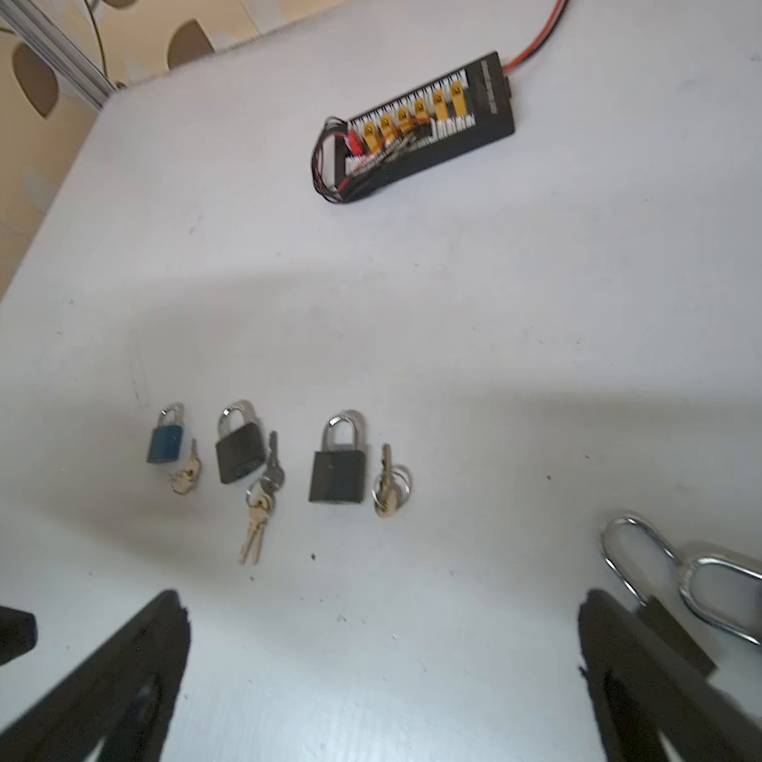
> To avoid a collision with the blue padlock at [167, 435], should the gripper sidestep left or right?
Right.
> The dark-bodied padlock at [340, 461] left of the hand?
Yes.
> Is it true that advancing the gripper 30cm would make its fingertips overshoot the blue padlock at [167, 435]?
Yes.
